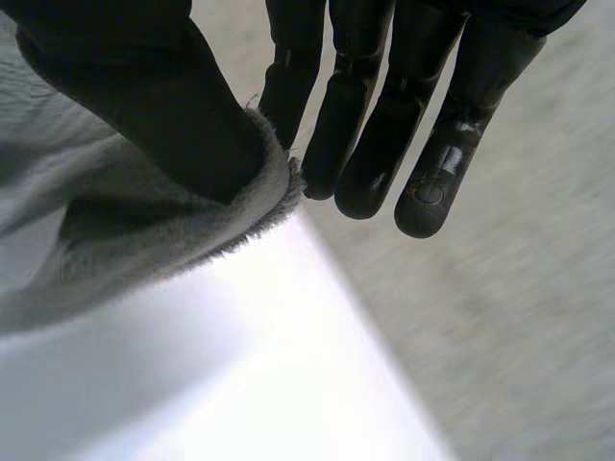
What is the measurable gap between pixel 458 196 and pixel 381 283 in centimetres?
18.3

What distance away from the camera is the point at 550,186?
52.3 cm

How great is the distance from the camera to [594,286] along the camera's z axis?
1.664ft

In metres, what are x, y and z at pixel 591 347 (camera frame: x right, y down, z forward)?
(0.391, 0.163, 0.511)

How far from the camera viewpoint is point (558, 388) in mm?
528

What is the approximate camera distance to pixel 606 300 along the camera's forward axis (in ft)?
1.647

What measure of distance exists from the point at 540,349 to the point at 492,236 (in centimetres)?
17.2

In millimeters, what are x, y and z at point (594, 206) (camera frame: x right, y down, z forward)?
(390, -29, 504)

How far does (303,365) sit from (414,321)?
266 millimetres

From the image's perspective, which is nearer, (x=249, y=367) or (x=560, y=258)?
(x=249, y=367)

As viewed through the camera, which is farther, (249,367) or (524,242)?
(524,242)

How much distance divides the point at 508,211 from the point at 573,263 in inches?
4.24

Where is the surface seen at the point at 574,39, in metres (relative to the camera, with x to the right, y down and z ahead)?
(0.363, -0.253, 0.505)

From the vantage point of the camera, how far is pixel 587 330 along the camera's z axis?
1.680ft

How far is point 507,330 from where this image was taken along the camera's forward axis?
1.808ft

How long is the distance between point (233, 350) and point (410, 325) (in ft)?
1.165

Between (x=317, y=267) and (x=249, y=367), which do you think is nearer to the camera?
(x=249, y=367)

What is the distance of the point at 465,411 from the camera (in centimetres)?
57.9

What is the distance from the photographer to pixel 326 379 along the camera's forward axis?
0.427 meters

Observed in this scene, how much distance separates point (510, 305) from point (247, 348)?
1.324ft

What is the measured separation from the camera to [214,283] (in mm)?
365
